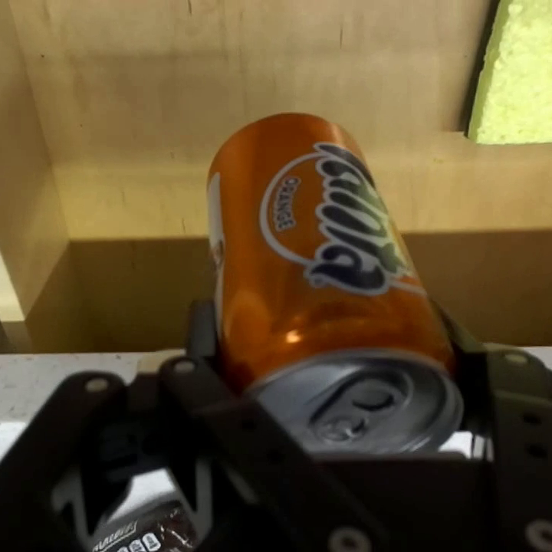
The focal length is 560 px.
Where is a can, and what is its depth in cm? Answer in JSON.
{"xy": [332, 334], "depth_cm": 12.4}
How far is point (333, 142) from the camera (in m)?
0.177
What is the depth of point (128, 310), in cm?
39.4
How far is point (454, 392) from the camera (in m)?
0.130
